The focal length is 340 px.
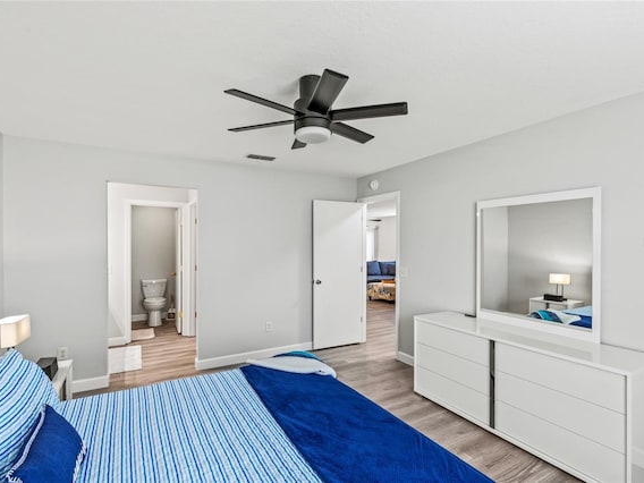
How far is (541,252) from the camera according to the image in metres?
2.82

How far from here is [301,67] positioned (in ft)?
6.41

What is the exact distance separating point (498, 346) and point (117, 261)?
517 cm

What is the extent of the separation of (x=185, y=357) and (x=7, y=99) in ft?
10.7

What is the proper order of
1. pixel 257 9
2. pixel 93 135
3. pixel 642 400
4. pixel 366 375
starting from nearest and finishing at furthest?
1. pixel 257 9
2. pixel 642 400
3. pixel 93 135
4. pixel 366 375

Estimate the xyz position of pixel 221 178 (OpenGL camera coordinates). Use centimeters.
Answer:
(-122, 77, -417)

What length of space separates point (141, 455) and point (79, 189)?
293 cm

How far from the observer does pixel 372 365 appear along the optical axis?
165 inches

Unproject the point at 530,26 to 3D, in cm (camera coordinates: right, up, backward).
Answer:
(97, 100, -160)

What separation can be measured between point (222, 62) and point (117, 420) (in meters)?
2.02

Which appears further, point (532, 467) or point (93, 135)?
point (93, 135)

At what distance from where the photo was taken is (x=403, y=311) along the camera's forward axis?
4.31m

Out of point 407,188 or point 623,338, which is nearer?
point 623,338

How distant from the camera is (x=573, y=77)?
209 cm

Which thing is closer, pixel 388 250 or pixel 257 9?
pixel 257 9

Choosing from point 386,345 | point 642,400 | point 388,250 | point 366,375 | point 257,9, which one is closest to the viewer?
point 257,9

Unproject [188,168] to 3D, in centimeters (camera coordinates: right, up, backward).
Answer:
(-155, 85, -396)

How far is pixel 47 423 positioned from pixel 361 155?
3.38 meters

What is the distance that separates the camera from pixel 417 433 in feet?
5.36

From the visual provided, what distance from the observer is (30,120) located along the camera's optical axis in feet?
9.08

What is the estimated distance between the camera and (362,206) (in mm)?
5103

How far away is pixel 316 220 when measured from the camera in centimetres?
475

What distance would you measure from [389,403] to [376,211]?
258 inches
